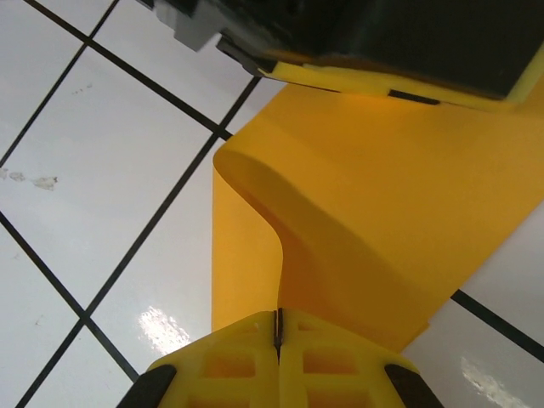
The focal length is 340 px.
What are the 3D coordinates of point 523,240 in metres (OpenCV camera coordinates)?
(0.079, 0.010, 0.104)

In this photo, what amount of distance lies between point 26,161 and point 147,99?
7.6 centimetres

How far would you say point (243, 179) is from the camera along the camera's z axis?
134 mm

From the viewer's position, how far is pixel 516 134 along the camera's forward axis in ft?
0.358

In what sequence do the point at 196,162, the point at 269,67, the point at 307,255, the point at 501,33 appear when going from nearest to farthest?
1. the point at 501,33
2. the point at 269,67
3. the point at 307,255
4. the point at 196,162

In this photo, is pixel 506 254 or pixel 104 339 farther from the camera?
pixel 104 339

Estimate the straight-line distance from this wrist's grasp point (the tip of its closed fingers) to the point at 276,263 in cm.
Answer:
3.4

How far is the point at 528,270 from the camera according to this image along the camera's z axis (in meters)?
0.103

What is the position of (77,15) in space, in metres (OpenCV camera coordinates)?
(-0.107, -0.106, 0.183)

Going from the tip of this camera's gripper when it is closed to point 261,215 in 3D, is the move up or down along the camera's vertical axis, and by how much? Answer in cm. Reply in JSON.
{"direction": "up", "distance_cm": 3.1}

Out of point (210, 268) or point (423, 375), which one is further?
point (210, 268)

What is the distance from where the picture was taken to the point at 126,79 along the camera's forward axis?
6.48 inches

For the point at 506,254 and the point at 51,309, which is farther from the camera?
the point at 51,309

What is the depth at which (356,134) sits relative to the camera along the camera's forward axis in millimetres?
125

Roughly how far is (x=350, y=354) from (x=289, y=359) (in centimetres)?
1.3

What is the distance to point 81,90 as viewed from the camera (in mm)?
172

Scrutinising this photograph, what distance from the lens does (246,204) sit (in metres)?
0.132

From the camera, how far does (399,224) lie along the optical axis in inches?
4.51

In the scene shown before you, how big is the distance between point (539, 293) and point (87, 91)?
208 millimetres

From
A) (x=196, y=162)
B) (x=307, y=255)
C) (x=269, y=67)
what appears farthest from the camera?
(x=196, y=162)

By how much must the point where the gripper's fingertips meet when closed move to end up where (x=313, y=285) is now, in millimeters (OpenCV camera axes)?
(13, -7, 27)

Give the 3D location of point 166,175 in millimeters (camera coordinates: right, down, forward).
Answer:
(-46, -14, 147)

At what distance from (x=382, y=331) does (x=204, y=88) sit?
122 millimetres

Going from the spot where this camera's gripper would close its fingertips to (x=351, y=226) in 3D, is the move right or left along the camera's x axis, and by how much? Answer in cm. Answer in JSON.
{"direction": "right", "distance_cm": 2.6}

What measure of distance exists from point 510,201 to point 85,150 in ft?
0.589

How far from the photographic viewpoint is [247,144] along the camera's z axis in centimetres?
13.7

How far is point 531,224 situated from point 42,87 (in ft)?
0.758
